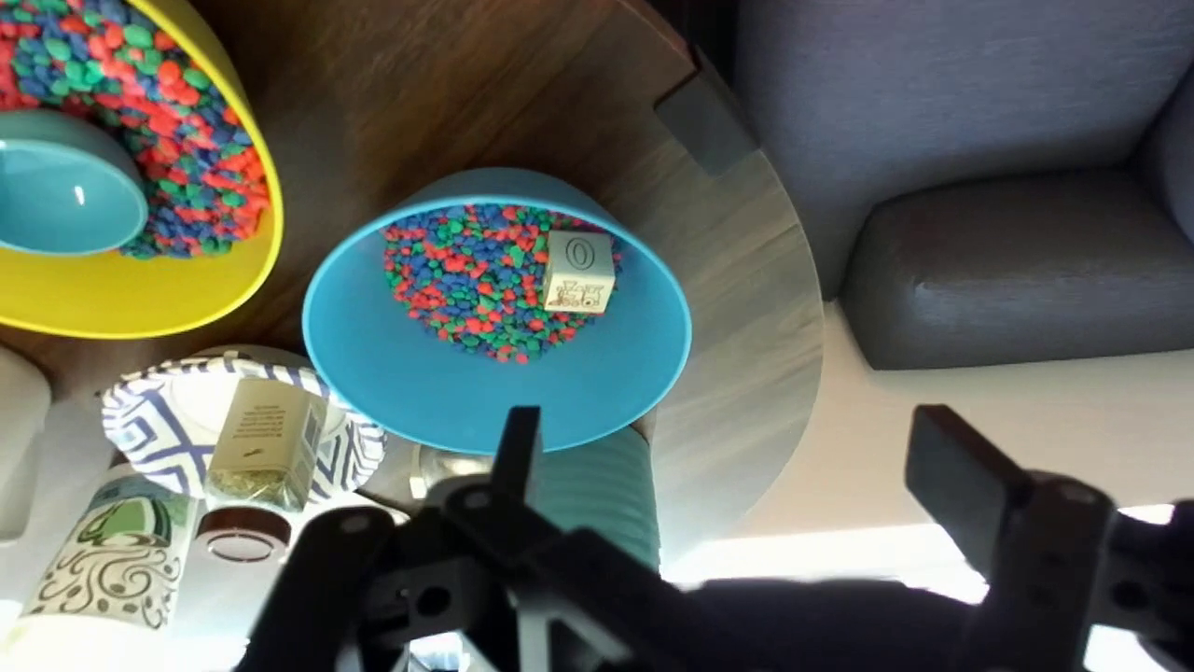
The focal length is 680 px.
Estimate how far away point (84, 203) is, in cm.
27.3
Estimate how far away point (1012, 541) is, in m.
0.10
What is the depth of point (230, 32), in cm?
26.4
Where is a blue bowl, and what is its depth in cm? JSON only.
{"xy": [419, 384], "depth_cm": 36.7}
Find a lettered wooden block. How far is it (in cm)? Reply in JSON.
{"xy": [579, 272], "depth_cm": 31.9}
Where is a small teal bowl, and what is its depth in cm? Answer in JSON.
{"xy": [69, 200], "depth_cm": 27.1}
